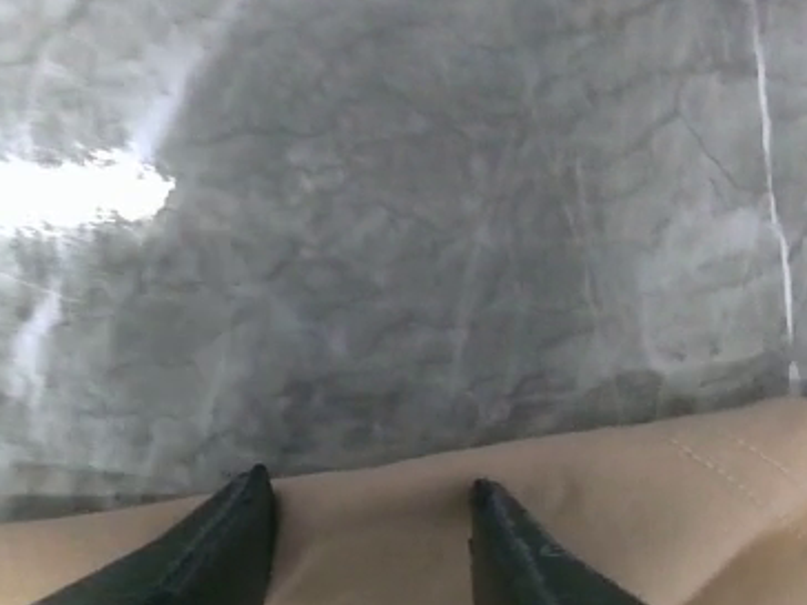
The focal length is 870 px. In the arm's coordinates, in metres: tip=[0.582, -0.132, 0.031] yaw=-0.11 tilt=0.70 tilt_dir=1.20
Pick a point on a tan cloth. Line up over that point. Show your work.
Tan cloth: pixel (774, 526)
Spot straight below the gripper: (365, 486)
Gap right in the picture ≈ 0.077 m
Gap up in the picture ≈ -0.010 m
Picture right, in the arm's axes = (cos(yaw), sin(yaw)) = (cos(-0.11), sin(-0.11)) = (0.994, -0.110)
Picture up, in the arm's axes = (-sin(yaw), cos(yaw)) = (0.110, 0.994)
Move = gap right * picture right + gap up * picture up = 0.077 * (0.994, -0.110) + (-0.010) * (0.110, 0.994) = (0.075, -0.018) m
Goal = tip + move = (0.582, -0.132) + (0.075, -0.018) = (0.657, -0.150) m
Distance to move = sqrt(0.075^2 + (-0.018)^2) = 0.077 m
Lined up before moving (within 0.02 m)? 0.077 >= 0.02, so no
